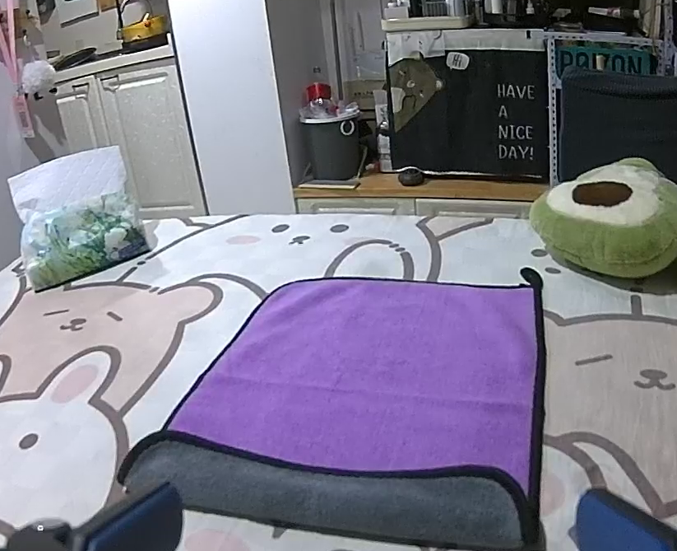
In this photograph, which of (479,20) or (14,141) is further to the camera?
(479,20)

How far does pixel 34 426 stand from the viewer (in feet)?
1.696

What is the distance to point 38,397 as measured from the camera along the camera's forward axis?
1.836 feet

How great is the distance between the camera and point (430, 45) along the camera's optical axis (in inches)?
85.88

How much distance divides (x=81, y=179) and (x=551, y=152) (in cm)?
177.3

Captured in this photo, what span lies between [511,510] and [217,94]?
2.342 metres

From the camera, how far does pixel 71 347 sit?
640 mm

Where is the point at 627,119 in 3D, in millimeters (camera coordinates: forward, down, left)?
(1195, -353, -614)

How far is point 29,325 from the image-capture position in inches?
27.58

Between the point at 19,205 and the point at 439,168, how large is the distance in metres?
1.847

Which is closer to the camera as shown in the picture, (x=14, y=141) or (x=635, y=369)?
(x=635, y=369)

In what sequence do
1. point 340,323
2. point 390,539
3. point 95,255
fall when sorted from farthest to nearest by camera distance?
point 95,255 → point 340,323 → point 390,539

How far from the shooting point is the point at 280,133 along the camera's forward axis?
7.963 ft

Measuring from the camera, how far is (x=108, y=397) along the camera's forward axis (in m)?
0.545

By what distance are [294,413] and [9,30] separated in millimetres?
1163

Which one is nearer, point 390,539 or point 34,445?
point 390,539

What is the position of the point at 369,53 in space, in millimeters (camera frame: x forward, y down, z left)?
(2633, -1004, -128)

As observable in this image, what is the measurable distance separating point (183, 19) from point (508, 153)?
1.410 metres

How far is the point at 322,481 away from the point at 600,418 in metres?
0.219

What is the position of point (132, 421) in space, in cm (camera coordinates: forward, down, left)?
(50.7, 12.4, 18.2)

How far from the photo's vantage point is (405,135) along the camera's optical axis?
2387 millimetres

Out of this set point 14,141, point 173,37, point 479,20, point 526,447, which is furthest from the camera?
point 173,37

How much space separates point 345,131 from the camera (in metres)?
2.446
